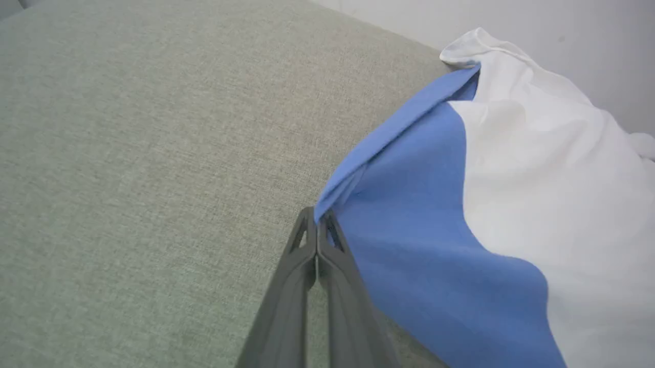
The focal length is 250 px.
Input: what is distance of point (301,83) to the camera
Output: Around 20.5cm.
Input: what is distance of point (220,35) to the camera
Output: Around 22.6cm.
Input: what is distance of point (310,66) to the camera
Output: Around 22.2cm.
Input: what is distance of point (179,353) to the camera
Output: Around 10.6cm.
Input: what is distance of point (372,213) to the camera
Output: Around 14.0cm.
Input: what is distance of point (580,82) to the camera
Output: Around 45.7cm.
